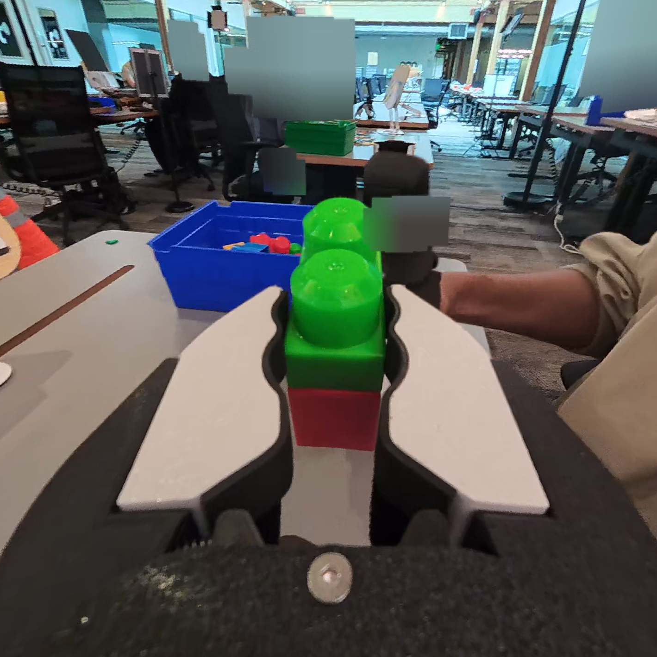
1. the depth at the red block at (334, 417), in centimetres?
13.2 cm
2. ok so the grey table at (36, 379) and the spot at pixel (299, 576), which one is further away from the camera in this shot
the grey table at (36, 379)
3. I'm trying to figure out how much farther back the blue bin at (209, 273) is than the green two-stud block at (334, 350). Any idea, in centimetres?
38.4 cm
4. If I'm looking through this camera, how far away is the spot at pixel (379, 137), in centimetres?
212.5 cm
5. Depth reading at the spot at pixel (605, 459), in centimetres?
31.4 cm
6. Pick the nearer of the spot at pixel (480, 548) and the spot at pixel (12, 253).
the spot at pixel (480, 548)
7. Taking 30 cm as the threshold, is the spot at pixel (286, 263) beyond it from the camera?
yes
